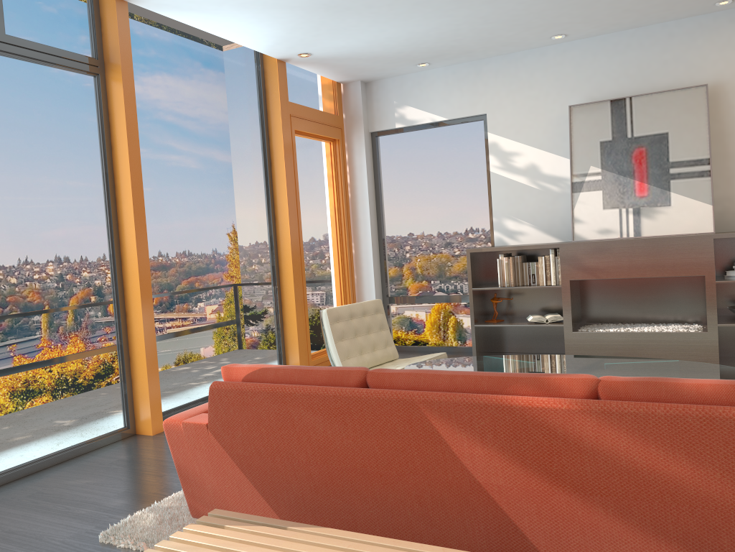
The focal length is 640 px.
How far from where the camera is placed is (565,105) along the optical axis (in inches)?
252

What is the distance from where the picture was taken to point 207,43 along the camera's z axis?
564 centimetres

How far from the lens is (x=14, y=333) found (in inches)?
155

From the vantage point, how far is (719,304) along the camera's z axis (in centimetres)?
576

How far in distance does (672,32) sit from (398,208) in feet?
10.7

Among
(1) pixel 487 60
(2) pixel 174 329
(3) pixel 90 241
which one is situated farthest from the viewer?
(1) pixel 487 60

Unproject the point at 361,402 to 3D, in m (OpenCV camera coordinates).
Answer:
(-0.02, 0.44, 2.13)

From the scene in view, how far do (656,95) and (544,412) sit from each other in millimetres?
5015

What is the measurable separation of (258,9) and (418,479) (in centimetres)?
404

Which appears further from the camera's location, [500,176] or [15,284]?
[500,176]

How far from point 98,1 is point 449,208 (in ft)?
13.2

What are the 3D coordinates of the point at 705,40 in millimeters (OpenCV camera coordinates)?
(3084, -2092, 5801)

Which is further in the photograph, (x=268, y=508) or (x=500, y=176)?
(x=500, y=176)

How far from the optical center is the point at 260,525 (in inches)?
85.3

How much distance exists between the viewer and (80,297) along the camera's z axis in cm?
438

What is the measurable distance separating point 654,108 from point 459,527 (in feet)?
16.5

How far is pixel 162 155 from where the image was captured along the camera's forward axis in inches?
201

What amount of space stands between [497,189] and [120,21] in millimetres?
3967

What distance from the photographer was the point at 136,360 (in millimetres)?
4662

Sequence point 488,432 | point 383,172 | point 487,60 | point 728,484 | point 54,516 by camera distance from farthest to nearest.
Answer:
point 383,172, point 487,60, point 54,516, point 488,432, point 728,484

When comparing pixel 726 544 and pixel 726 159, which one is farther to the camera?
pixel 726 159

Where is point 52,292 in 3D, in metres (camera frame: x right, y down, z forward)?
(-2.07, 0.14, 4.18)

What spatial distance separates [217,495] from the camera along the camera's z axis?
101 inches
